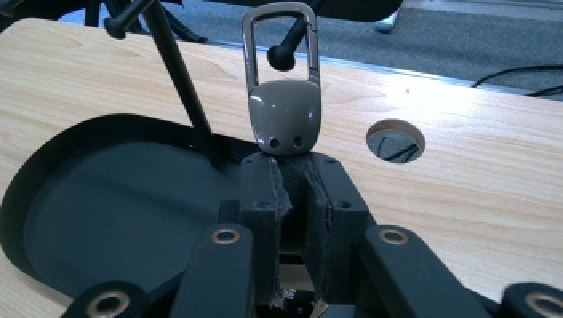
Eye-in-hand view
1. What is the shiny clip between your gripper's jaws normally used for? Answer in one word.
Fastening
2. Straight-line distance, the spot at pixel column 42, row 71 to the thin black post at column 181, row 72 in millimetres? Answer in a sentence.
The real-world distance between the spot at pixel column 42, row 71 and the thin black post at column 181, row 72 is approximately 307 mm.
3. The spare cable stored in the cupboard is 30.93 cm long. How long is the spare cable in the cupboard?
The spare cable is 30.93 cm long.
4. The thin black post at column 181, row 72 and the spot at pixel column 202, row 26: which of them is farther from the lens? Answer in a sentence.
In terms of distance to the camera, between the thin black post at column 181, row 72 and the spot at pixel column 202, row 26 the larger belongs to the spot at pixel column 202, row 26.
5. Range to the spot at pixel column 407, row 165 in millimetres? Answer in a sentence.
The distance from the camera to the spot at pixel column 407, row 165 is 296 mm.
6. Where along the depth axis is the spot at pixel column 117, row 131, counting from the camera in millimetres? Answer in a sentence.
The picture puts the spot at pixel column 117, row 131 at a depth of 321 mm.
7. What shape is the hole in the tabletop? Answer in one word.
Round
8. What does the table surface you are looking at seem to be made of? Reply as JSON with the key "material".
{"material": "wood"}
